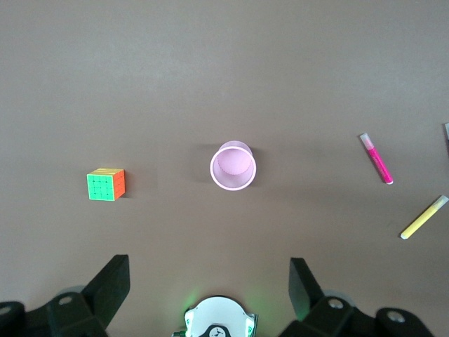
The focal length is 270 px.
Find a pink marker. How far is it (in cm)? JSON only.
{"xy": [372, 150], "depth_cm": 59.0}
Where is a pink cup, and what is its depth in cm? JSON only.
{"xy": [233, 164], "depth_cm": 61.8}
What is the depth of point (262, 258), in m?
0.684
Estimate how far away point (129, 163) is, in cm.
64.8
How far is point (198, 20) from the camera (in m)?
0.561
